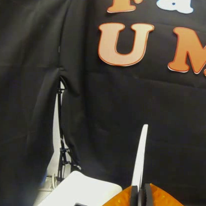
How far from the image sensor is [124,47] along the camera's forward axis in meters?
0.920

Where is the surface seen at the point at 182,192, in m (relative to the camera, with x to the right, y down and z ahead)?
(0.560, 0.766, 0.896)

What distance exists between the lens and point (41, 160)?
107.0 cm

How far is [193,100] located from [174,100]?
0.111m

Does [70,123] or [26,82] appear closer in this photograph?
[26,82]

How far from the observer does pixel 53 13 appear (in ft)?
2.841

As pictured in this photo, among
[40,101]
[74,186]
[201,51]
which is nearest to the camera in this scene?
[74,186]

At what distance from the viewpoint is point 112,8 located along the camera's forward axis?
912 mm

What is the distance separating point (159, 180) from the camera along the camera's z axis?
944 millimetres

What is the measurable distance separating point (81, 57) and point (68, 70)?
0.446ft

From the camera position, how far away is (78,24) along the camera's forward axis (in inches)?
38.67

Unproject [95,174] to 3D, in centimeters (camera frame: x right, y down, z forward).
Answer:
(-8.8, 64.9, 115.8)

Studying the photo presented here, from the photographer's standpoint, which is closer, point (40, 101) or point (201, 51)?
point (201, 51)

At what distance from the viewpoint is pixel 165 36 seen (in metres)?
0.826

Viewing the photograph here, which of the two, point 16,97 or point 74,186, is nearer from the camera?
point 74,186

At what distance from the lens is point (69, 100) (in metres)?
1.117

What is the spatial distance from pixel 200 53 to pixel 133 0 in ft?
2.026

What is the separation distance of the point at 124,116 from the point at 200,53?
64.6 centimetres

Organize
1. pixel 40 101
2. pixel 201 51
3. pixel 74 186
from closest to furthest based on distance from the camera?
1. pixel 74 186
2. pixel 201 51
3. pixel 40 101

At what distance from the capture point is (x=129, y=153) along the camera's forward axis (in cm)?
99.8

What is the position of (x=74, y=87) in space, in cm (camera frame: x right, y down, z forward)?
(-20.1, -12.3, 107.9)

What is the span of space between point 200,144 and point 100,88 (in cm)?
75.9

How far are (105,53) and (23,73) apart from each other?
0.519 m
